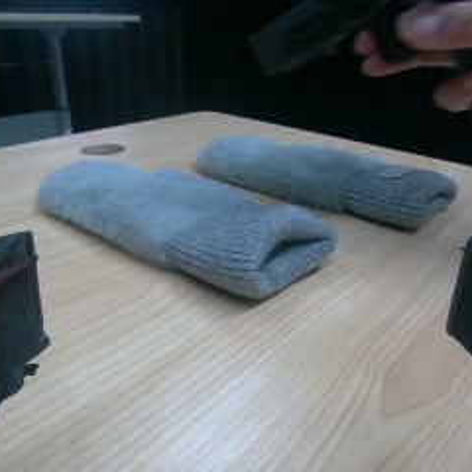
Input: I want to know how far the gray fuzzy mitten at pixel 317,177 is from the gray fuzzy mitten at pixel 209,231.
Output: 14.2 cm
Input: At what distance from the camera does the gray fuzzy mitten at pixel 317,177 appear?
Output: 33.8 cm
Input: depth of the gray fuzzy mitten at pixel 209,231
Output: 23.4 cm
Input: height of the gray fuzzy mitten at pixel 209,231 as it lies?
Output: 4.0 cm
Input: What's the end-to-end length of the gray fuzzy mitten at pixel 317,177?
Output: 21.0 cm
